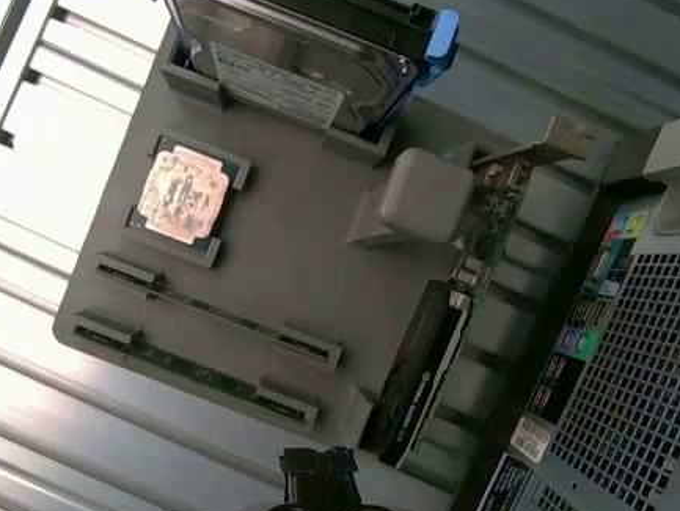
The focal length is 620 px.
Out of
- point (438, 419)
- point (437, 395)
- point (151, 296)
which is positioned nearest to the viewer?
point (437, 395)

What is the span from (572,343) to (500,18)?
0.195 m

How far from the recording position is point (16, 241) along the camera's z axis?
34.8cm

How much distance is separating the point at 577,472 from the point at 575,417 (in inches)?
1.28

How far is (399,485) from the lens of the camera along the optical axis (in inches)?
14.53

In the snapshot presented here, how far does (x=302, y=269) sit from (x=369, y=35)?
0.547 ft

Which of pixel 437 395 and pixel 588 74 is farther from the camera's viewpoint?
pixel 588 74

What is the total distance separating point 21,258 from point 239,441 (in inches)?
6.62

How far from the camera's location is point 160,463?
354mm

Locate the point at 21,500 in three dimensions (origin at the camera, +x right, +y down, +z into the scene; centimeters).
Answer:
(-18.9, 14.6, 34.6)

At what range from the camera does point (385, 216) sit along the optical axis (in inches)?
8.98

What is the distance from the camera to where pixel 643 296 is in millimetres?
313

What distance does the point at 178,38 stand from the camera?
1.031 ft

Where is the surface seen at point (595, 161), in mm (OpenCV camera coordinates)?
(152, -56, 385)

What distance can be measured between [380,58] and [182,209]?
0.160 meters

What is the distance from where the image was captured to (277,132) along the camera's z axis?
0.356 metres

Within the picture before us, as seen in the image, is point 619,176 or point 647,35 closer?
point 619,176

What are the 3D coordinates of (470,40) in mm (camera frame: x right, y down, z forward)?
(77, -128, 379)

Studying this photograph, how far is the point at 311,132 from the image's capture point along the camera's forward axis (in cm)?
35.9

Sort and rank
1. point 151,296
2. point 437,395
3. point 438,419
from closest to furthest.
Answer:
point 437,395 < point 151,296 < point 438,419

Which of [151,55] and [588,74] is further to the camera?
[588,74]

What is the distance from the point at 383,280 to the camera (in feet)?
1.187

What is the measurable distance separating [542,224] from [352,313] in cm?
12.7
